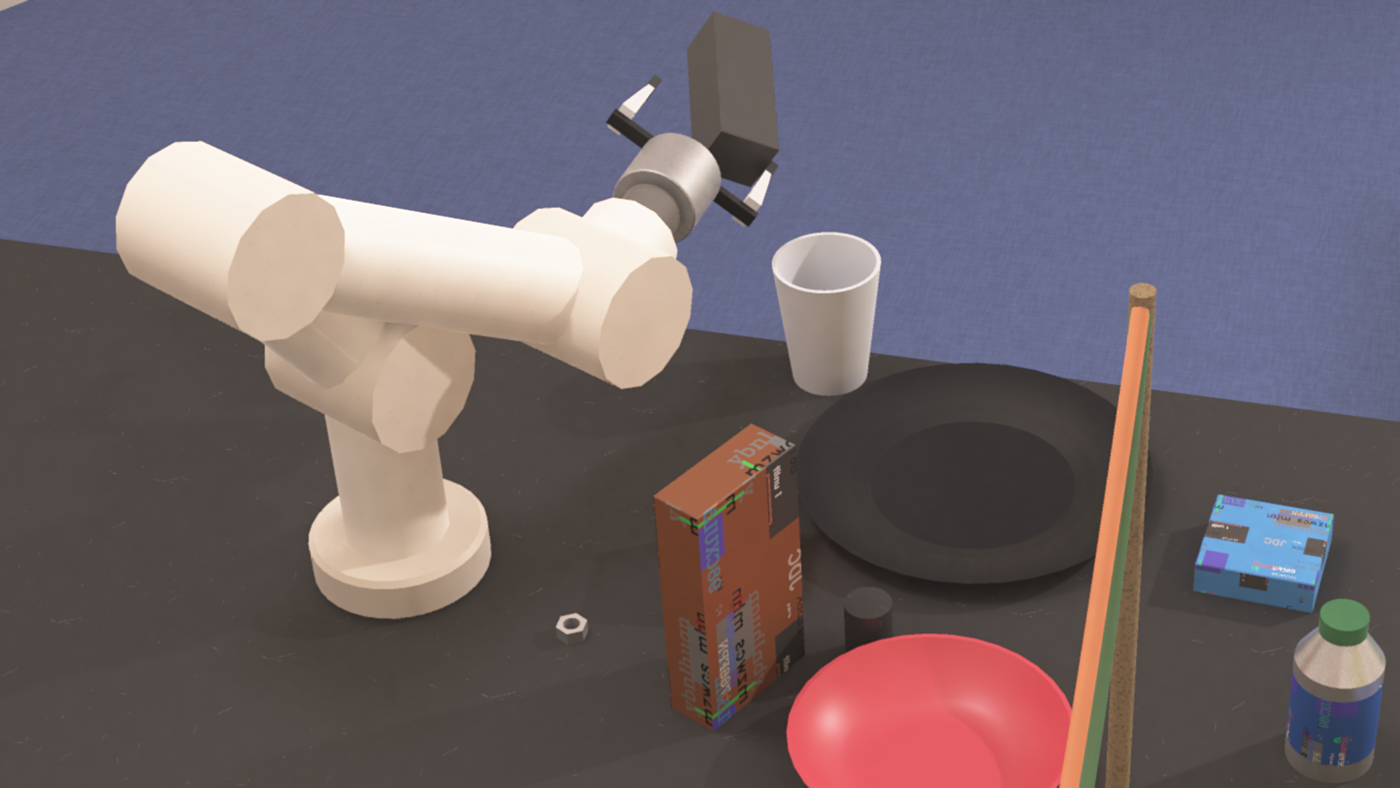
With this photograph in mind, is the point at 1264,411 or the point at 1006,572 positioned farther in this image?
the point at 1264,411

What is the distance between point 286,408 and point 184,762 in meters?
0.39

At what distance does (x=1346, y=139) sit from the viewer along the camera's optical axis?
3969 millimetres

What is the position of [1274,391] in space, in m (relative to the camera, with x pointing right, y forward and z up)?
(0.755, 3.479, 0.003)

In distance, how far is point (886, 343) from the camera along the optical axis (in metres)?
3.62

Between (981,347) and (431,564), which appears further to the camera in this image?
(981,347)

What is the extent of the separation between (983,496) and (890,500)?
6.8 centimetres

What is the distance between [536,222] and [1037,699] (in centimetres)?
47.5

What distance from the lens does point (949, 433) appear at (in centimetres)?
199.6

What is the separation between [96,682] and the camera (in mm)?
1832

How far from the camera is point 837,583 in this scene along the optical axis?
187.1 cm

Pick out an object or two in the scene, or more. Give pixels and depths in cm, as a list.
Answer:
- box [730,575]: 170.2 cm
- bottle [1335,696]: 164.5 cm

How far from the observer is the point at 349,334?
1.73 m

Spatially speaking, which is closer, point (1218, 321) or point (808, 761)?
point (808, 761)

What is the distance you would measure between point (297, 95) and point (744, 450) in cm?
269.2

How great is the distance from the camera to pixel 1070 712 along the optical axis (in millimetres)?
1703

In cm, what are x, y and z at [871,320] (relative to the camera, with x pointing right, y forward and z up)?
(13.1, 202.4, 5.6)

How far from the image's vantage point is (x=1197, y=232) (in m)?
3.79
